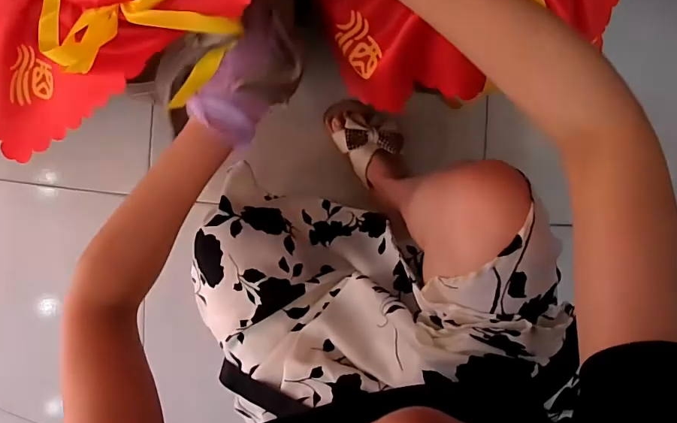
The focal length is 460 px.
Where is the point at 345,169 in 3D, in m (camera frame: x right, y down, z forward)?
(0.013, -0.078, 0.865)

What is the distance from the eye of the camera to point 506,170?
357 mm

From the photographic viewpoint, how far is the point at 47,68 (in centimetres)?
38.7

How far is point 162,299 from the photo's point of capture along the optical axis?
0.802m

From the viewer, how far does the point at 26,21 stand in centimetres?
35.7

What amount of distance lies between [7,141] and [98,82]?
131 mm

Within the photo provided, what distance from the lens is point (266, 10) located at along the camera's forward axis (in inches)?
15.64

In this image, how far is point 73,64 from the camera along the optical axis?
1.127 ft

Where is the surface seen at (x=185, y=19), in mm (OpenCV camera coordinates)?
(-125, -162, 350)

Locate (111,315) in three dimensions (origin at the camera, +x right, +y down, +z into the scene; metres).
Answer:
(-0.180, 0.090, 0.339)

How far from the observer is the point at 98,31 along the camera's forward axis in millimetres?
348

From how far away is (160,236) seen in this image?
0.381 m

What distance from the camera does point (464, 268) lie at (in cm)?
35.1
